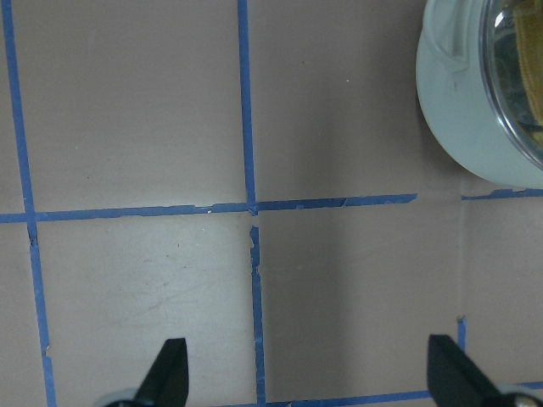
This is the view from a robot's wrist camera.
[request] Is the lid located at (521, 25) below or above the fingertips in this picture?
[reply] Above
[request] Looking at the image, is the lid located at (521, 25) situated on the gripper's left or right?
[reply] Right
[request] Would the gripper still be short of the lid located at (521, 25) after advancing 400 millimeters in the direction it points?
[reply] No
